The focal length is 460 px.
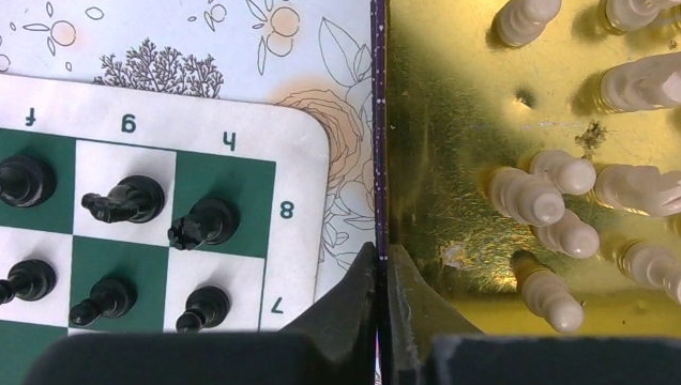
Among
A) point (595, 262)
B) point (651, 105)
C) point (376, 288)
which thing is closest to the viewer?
point (376, 288)

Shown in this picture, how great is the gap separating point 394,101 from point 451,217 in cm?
4.8

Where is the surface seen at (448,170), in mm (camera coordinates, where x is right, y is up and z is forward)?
(40, 8, 167)

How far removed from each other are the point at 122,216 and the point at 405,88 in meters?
0.10

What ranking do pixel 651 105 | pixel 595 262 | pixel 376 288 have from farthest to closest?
pixel 595 262
pixel 651 105
pixel 376 288

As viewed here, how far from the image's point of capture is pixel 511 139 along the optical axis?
0.16m

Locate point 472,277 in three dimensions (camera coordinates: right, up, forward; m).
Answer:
(0.050, -0.032, 0.171)

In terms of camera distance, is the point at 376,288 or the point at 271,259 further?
the point at 271,259

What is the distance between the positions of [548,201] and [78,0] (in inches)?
7.08

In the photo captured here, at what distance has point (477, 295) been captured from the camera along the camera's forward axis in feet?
0.56

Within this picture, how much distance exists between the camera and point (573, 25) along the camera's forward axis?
157 mm

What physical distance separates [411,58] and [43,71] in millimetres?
135

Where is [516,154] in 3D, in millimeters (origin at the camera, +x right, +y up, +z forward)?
(65, 14, 164)

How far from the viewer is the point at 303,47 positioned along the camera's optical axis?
0.17 metres

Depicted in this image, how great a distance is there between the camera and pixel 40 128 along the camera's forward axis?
182 millimetres

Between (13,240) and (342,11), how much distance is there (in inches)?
5.96

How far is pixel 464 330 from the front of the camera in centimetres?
8.1

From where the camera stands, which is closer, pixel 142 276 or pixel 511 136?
pixel 511 136

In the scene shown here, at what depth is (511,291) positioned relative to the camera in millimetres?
170

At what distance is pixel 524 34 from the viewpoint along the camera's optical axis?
0.15m

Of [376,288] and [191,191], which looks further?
[191,191]

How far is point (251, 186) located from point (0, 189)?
0.270ft

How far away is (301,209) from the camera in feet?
0.58
